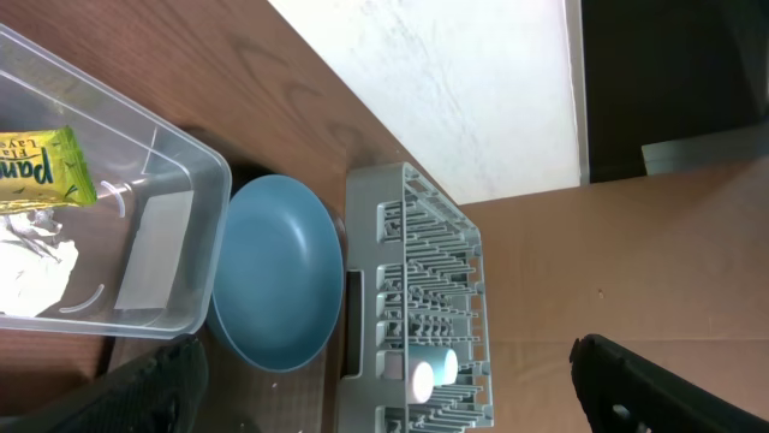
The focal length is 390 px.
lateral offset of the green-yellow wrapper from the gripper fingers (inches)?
That's 8.0 in left.

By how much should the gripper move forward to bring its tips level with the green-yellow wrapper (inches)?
5.7 in forward.

